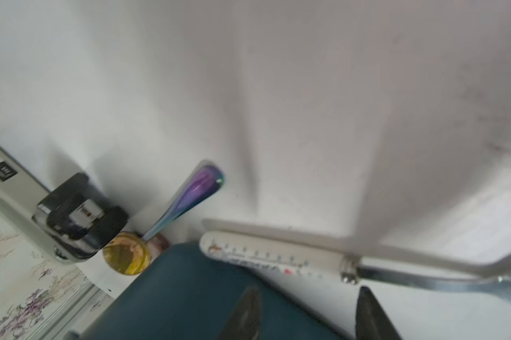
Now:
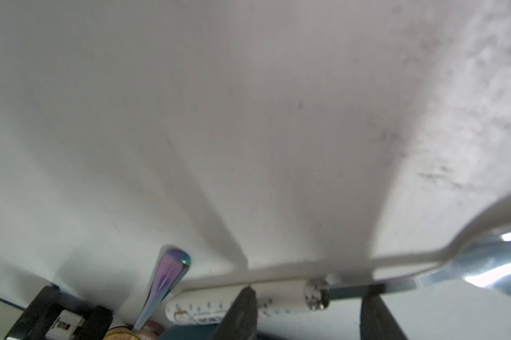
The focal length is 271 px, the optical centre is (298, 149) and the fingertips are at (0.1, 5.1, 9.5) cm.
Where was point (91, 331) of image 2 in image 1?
[106, 227]
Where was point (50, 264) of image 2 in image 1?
[89, 153]
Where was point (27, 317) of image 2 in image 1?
[58, 194]
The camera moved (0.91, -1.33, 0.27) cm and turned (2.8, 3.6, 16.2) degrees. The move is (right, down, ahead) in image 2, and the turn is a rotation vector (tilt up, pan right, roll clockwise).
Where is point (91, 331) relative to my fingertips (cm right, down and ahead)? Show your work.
Match in image 1: (106, 227)
Lens distortion: small, but non-square pixels can throw off triangulation
Depth ~ 17.4 cm
Right of the camera ~ -13.4 cm
Down from the camera ~ 11.0 cm
From the fingertips = (right, down, depth) - fingertips = (-13.4, 11.0, 17.4) - (0.1, 5.1, 9.5) = (-13.5, 5.9, 7.9) cm
Between the fingers? no
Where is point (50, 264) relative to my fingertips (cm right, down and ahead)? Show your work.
Match in image 1: (89, 153)
Lens distortion: small, but non-square pixels can throw off triangulation
Depth ~ 14.2 cm
Right of the camera ~ -13.1 cm
Down from the camera ~ 5.7 cm
From the fingertips = (right, down, depth) - fingertips = (-13.1, 5.7, 14.2) - (0.1, 5.1, 9.5) = (-13.2, 0.6, 4.7) cm
Between the fingers? no
